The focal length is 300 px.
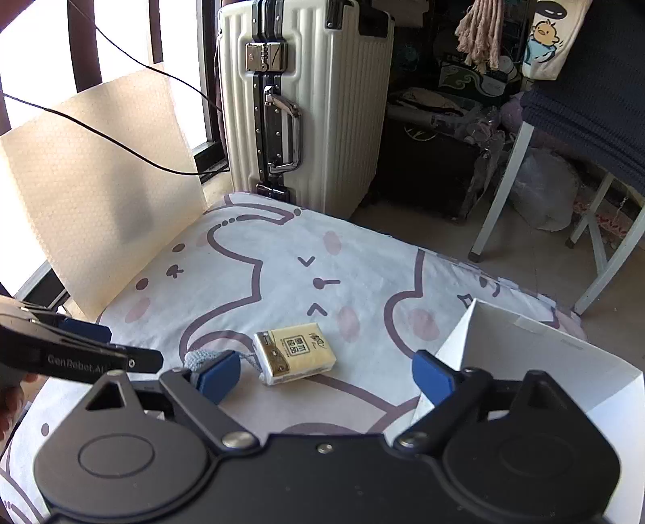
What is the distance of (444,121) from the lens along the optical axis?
2.147 feet

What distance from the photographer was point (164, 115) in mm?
383

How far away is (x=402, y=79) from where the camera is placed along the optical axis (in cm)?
91.7

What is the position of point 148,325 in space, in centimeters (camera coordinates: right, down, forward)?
(-23.2, 5.9, 33.4)

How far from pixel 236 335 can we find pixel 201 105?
522mm

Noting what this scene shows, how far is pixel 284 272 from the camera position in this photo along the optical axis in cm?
40.3

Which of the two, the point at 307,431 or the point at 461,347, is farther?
the point at 307,431

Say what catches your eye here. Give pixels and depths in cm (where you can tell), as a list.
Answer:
- window (24, 52)
- board (100, 181): 31.8 cm

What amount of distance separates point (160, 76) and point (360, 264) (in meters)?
0.449

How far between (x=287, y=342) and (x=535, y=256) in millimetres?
790

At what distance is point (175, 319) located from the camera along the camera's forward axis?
0.343 meters

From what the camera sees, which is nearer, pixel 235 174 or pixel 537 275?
pixel 235 174

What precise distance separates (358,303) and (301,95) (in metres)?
0.313

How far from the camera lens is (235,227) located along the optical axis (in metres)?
0.464

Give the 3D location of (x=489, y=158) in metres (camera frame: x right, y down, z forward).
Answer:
(0.407, -0.307, 0.637)

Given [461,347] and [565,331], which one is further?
[565,331]

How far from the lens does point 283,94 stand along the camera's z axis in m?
0.390

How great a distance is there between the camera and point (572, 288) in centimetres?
65.1
